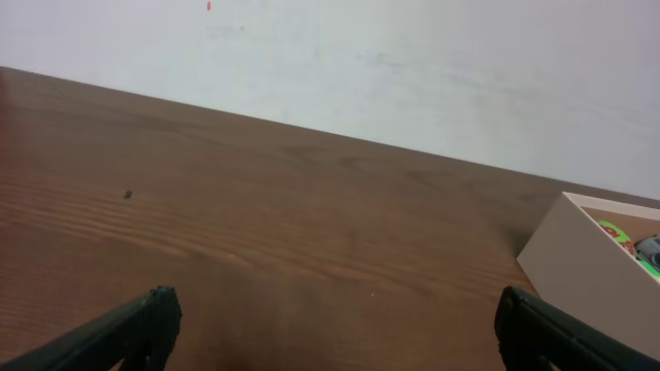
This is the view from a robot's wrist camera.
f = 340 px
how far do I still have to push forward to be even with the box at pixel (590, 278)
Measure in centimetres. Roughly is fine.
17

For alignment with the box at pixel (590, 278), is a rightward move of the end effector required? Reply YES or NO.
YES

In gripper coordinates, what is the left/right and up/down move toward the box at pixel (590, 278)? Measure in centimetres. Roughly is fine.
24 right, 14 down

